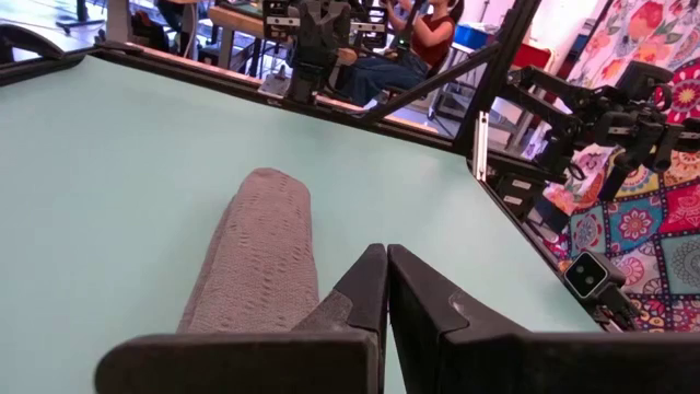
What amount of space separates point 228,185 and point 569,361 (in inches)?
17.54

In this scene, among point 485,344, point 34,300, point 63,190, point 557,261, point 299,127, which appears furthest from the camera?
point 299,127

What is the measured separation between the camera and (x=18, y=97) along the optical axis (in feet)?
1.57

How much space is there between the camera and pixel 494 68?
0.75 m

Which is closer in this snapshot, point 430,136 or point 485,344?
point 485,344

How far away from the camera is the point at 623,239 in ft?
9.21

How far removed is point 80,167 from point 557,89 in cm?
97.1

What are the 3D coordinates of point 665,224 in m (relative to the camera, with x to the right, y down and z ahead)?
(2.251, 0.178, 2.523)

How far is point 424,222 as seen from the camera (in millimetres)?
497

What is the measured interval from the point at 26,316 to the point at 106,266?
0.187ft

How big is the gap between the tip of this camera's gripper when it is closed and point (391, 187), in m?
0.46

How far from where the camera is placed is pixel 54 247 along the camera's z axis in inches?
10.95

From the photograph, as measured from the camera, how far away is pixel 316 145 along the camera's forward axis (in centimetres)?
63.0

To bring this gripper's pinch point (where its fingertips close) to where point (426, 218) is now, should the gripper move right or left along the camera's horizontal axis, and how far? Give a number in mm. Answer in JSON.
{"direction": "right", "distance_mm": 94}

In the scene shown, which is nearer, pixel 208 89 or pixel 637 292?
pixel 208 89

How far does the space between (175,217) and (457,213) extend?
0.39 meters

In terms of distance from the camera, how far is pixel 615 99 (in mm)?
734

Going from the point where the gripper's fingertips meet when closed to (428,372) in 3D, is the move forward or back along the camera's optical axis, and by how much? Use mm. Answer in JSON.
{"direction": "back", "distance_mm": 43}

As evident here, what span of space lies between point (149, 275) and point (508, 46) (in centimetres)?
76.3

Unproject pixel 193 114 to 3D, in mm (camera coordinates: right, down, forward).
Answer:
(-268, -144, 590)

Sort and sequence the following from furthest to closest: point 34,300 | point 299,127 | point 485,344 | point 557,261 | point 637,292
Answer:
point 637,292, point 299,127, point 557,261, point 34,300, point 485,344

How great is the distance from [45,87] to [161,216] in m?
0.36

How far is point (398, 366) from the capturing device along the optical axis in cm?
26.7

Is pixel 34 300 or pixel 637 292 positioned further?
pixel 637 292

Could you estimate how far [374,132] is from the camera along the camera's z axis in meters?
0.78

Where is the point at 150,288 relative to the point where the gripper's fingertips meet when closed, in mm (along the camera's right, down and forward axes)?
(-172, 51, 170)

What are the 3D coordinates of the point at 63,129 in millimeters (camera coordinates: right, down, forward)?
(-365, -89, 442)
